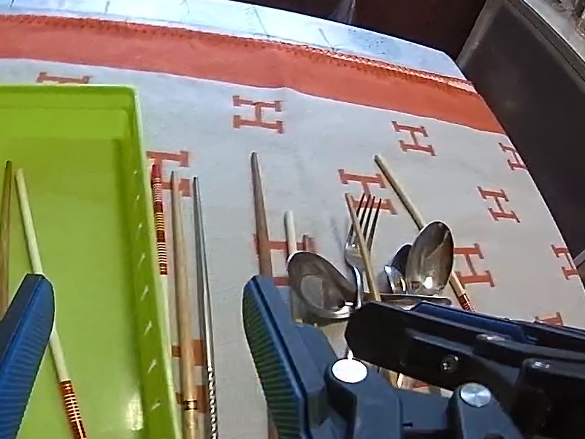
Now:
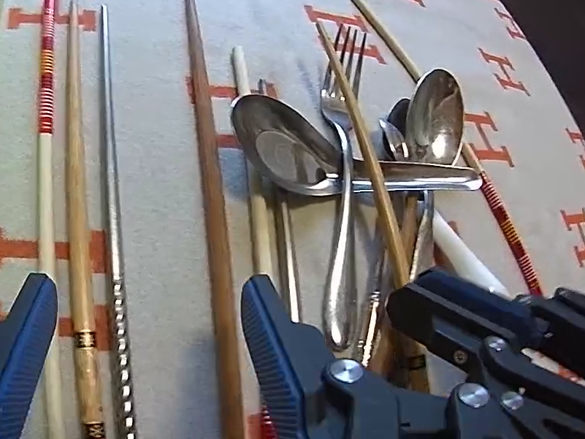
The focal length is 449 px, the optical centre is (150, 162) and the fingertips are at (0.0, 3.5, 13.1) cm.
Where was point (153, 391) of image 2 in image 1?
[229, 437]
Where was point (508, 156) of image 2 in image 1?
[490, 278]
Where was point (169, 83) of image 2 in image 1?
[242, 239]
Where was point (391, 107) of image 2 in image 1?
[395, 252]
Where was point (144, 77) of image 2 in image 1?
[225, 234]
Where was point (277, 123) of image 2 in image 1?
[313, 269]
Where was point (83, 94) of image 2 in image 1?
[185, 247]
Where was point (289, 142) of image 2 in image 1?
[321, 282]
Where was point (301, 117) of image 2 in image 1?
[330, 264]
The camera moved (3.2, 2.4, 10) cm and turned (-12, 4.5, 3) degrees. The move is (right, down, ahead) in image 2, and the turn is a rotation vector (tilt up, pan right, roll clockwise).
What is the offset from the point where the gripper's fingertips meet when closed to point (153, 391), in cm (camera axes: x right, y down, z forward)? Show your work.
Match in image 1: (229, 437)
Lens distortion: too large to triangulate
Depth ≈ 13.8 cm
Right of the camera ≈ 0.1 cm
Down from the camera ≈ 7.7 cm
Offset = (right, down, depth) − fingertips = (0.1, 7.7, 13.8) − (0.0, 3.5, 13.1) = (0.1, 4.2, 0.7) cm
Is that point where the fingertips would close? no
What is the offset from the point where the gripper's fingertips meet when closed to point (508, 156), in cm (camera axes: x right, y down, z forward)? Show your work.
Match in image 1: (490, 278)
Lens distortion: too large to triangulate
Depth ≈ 23.0 cm
Right of the camera ≈ 24.0 cm
Down from the camera ≈ -0.4 cm
Offset = (right, down, depth) − fingertips = (24.0, -0.4, 23.0) − (0.0, 3.5, 13.1) = (24.0, -3.9, 9.9) cm
Is that point where the fingertips would close? no
